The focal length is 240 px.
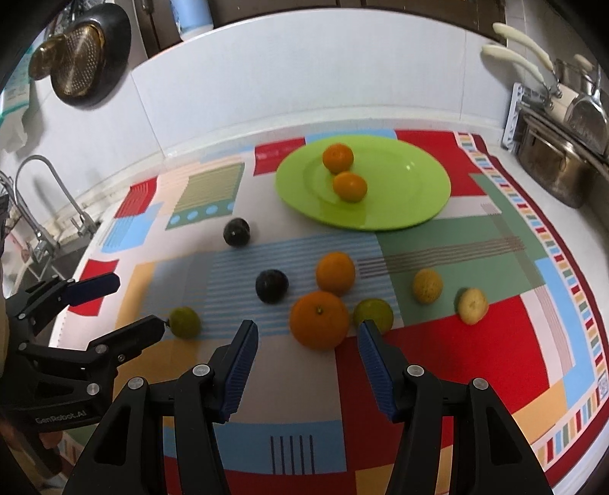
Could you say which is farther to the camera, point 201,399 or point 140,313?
point 140,313

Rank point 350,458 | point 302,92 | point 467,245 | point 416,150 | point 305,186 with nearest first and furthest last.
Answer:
point 350,458
point 467,245
point 305,186
point 416,150
point 302,92

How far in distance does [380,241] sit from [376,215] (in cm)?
2.7

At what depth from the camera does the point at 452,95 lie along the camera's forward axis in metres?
0.306

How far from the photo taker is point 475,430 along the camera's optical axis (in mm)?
38

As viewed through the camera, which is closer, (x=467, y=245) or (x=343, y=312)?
(x=343, y=312)

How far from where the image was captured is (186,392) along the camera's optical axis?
0.195 feet

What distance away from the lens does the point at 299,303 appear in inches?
6.04

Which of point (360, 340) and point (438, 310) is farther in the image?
point (438, 310)

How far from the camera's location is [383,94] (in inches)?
12.69

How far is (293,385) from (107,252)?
0.349 m

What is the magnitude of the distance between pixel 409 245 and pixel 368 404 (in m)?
0.146

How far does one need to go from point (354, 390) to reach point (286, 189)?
8.46 inches

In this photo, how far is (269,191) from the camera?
0.300 meters

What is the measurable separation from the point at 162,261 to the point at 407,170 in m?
0.331

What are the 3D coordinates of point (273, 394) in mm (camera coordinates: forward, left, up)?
(140, 22, -102)

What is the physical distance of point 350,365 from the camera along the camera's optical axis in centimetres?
14.7

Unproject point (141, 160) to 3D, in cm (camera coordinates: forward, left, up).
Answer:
(37.4, 33.5, 18.4)

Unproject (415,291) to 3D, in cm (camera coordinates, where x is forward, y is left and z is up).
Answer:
(16.3, -8.5, -3.2)

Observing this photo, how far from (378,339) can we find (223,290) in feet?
0.507

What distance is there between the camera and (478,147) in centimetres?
32.8

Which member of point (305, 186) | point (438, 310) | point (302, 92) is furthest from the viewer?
point (302, 92)

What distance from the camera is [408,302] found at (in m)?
0.172
